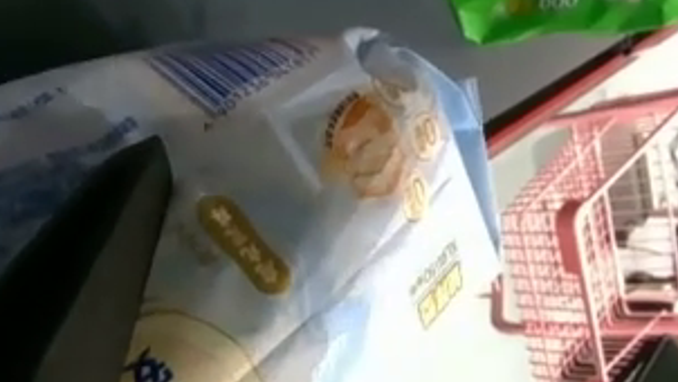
Tell me the distance from the viewpoint to the spot at pixel [292, 340].

118 mm

Tell me the distance from the viewpoint to the spot at pixel [394, 75].

148 mm

Tell me the distance from the viewpoint to the spot at pixel [182, 241].

116 mm

Tell me the distance from the viewpoint to the spot at pixel [400, 353].

141 mm

Tell me the distance from the viewpoint to the spot at pixel [225, 255].

117 mm

Tell me the distance from the viewpoint to the spot at pixel [162, 230].

116 mm

